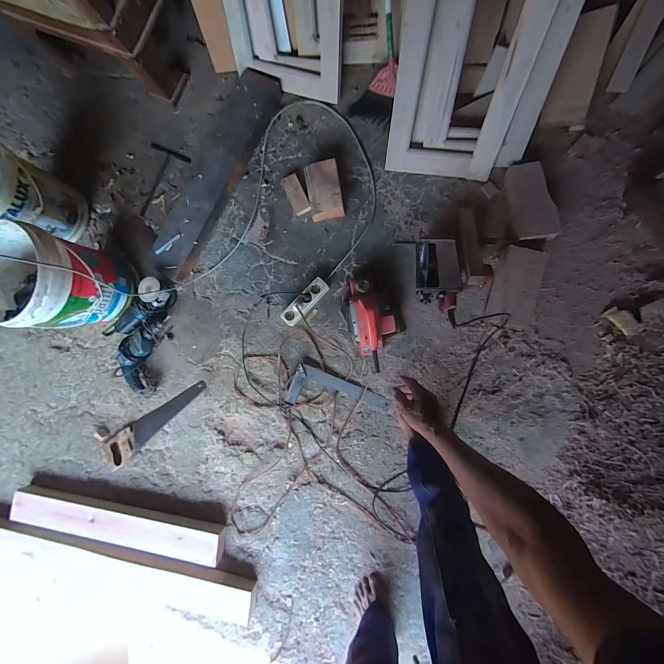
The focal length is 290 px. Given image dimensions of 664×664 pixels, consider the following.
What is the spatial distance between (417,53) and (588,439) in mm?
1238

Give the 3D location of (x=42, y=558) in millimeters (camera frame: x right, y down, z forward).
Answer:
(-1206, 943, 1225)

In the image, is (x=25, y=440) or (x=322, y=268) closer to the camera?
(x=322, y=268)

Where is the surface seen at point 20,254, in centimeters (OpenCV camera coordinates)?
(-102.5, -25.6, 96.8)

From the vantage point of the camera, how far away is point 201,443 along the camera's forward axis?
1.133 meters

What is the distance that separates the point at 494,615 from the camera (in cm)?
43.5

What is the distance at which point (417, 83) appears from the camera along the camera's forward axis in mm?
862

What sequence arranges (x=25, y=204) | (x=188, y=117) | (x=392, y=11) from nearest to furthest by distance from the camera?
1. (x=392, y=11)
2. (x=25, y=204)
3. (x=188, y=117)

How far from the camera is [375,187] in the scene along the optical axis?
3.504 feet

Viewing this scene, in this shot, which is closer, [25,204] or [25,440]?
[25,204]

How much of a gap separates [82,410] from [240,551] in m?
0.868

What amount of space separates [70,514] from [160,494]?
0.369 meters

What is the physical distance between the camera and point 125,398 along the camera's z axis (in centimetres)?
119.3

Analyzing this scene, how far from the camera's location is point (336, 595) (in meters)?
1.032

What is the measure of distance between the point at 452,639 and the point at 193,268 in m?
1.244

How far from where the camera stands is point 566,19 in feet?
2.300

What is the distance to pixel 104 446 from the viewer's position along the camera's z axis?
1.177 m

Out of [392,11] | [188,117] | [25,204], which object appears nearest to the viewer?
[392,11]

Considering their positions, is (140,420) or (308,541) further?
(140,420)

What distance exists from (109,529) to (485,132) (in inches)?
75.03

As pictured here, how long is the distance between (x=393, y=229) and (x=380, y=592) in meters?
1.259

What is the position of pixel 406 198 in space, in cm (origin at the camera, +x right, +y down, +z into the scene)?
(26.8, -47.7, 105.0)

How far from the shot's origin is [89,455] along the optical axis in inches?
47.41
